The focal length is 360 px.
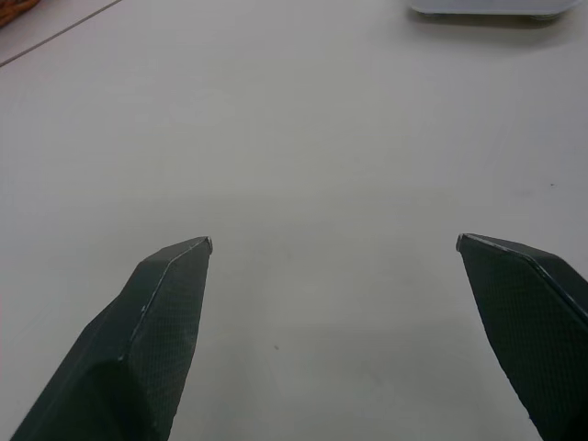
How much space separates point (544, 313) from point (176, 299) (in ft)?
0.23

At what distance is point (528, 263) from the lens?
71 mm

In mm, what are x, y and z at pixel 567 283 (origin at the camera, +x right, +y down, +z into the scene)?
(49, 11, 65)

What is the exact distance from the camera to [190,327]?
0.08 meters

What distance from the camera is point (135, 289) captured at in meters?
0.07

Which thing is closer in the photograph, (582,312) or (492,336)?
(582,312)

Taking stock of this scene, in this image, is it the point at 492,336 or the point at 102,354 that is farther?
the point at 492,336

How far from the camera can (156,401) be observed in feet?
0.20

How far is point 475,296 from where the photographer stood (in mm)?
94

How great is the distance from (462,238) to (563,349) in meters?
0.04

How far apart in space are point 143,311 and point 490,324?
7.7cm

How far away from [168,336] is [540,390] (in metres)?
0.07

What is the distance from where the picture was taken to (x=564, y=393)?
6.3 centimetres

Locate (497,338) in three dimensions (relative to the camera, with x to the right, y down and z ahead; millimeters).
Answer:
(47, 27, 83)

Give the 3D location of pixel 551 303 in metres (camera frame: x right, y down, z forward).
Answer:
(0.046, 0.015, 0.065)

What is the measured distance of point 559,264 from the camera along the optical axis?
69 mm

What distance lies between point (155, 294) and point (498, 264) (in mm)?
73

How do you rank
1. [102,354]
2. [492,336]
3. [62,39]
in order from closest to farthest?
1. [102,354]
2. [492,336]
3. [62,39]

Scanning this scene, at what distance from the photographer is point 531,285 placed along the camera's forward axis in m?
0.07

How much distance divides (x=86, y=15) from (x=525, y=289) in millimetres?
361

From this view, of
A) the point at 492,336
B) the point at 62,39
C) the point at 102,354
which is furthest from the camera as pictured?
the point at 62,39

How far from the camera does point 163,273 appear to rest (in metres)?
0.07

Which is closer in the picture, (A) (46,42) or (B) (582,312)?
(B) (582,312)
